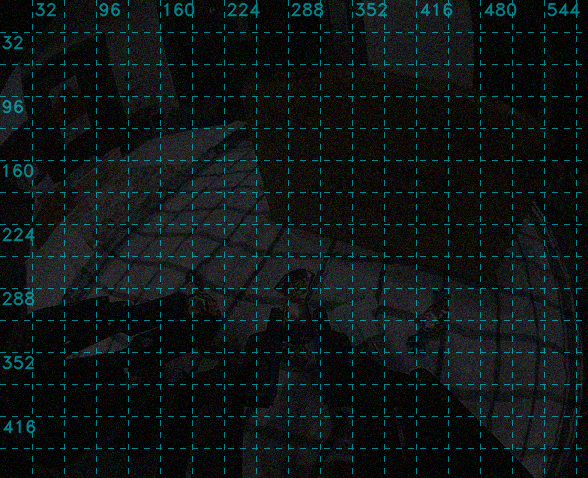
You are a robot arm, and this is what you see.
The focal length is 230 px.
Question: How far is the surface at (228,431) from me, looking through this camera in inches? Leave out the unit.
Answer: 1.8

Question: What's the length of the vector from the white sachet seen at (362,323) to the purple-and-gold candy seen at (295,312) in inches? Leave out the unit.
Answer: 2.3

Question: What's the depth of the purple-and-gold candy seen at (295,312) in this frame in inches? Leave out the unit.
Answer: 4.6

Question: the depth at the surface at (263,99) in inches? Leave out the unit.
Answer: 5.4

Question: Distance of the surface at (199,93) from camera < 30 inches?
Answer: No.

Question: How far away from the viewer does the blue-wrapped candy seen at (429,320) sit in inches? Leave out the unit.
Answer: 5.5

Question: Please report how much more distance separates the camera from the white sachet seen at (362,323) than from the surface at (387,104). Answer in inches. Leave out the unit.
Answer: 1.7

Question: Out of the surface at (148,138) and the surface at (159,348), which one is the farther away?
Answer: surface at (148,138)

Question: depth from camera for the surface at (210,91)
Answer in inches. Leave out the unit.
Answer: 55.8

